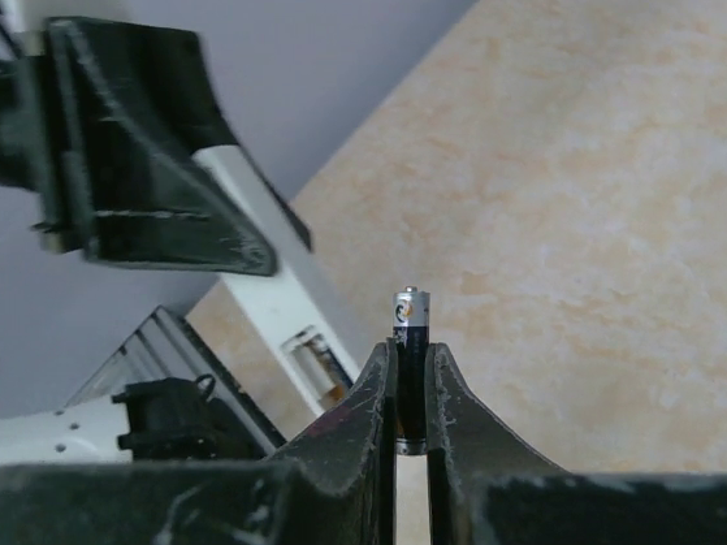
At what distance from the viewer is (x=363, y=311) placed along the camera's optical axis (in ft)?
2.051

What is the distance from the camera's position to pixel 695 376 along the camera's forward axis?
416 mm

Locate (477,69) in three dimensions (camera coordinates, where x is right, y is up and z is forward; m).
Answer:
(0.156, 0.275, 0.750)

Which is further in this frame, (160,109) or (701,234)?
(701,234)

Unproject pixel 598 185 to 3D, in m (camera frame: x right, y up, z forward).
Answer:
(0.243, 0.090, 0.556)

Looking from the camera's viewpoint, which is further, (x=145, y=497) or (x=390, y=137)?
(x=390, y=137)

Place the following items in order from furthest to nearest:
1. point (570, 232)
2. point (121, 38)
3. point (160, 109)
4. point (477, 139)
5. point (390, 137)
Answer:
point (390, 137) > point (477, 139) > point (570, 232) > point (160, 109) > point (121, 38)

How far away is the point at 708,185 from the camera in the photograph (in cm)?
49.4

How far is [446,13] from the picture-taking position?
0.880m

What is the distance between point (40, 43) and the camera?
0.233 meters

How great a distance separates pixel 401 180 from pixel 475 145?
0.102 m

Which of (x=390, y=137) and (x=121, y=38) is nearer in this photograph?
(x=121, y=38)

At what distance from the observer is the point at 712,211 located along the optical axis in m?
0.479

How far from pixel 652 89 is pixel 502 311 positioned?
1.002ft

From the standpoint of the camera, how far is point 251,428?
613mm

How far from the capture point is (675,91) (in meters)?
0.568

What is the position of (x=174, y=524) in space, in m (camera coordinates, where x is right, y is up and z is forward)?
(-0.011, -0.014, 0.033)

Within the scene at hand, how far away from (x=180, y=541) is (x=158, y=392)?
1.669ft

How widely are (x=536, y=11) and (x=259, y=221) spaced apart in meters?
0.677

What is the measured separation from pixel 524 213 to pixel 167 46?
0.413 m

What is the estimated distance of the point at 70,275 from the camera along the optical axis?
28.60 inches

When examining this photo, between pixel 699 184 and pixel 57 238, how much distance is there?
0.514m

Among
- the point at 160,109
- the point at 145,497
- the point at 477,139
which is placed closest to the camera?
the point at 145,497
